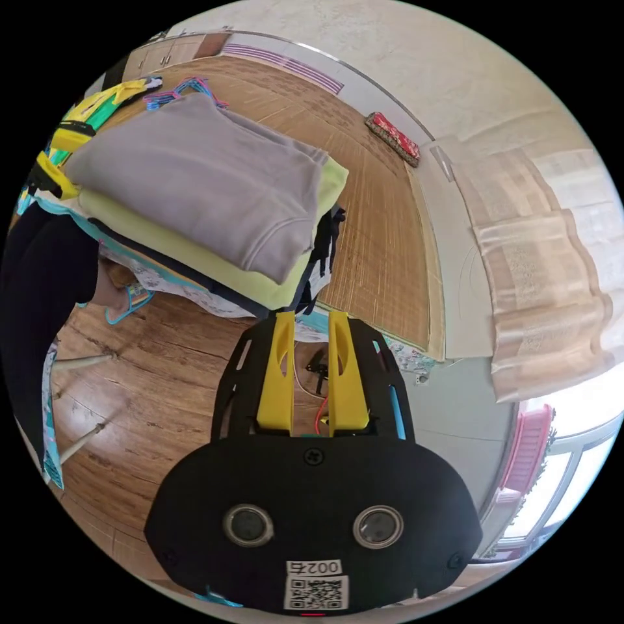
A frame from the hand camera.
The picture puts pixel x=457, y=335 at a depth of 84 cm.
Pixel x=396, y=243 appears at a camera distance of 75 cm.
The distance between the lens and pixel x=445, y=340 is 89 cm.
